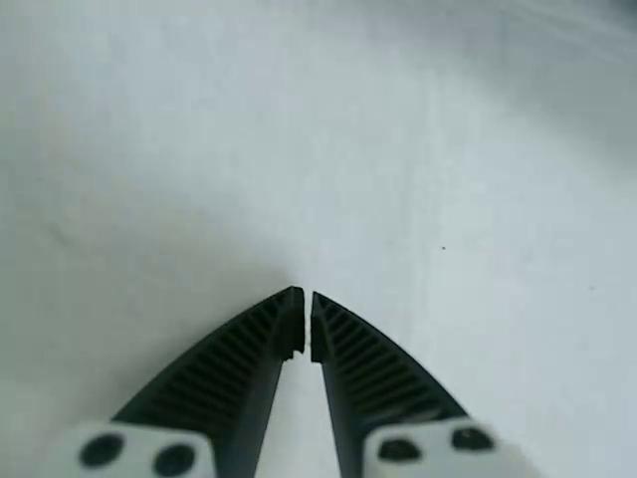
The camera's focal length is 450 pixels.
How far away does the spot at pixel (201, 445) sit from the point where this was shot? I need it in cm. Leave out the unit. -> 7.4
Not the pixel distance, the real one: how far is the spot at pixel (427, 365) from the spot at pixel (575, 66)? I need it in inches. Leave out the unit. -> 4.2
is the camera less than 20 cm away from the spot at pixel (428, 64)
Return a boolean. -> true
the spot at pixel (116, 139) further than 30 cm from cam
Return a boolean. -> false
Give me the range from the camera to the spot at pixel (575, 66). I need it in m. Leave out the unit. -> 0.145
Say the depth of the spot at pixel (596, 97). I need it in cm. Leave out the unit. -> 14.7
